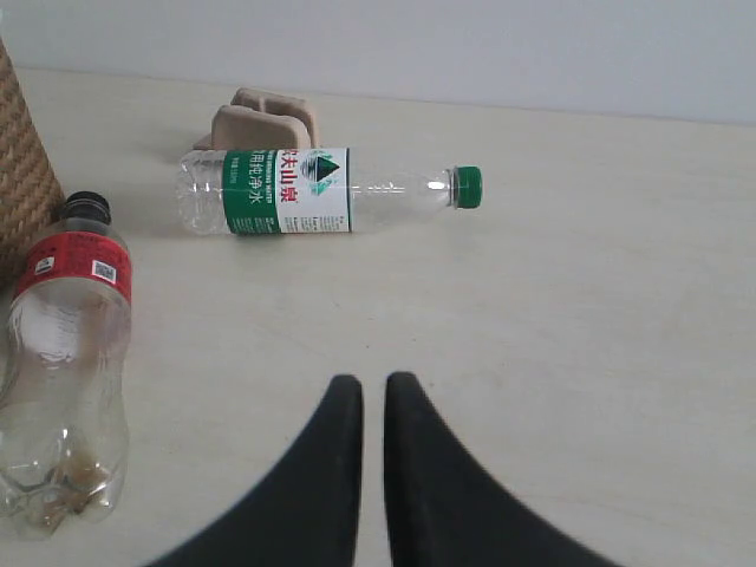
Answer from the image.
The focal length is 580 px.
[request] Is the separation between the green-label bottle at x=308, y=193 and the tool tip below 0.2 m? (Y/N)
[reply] N
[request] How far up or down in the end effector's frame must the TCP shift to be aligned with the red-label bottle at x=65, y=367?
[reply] Down 3.9 in
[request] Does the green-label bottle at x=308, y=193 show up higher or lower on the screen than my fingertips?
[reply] Higher
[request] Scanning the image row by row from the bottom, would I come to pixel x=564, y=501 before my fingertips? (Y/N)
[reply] Y
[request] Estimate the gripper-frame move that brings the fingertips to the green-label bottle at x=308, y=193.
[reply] Left 1.8 in, then down 1.2 in, then forward 12.1 in
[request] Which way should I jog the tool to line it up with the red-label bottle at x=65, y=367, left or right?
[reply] Left
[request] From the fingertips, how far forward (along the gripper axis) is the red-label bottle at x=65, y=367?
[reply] 7.3 in
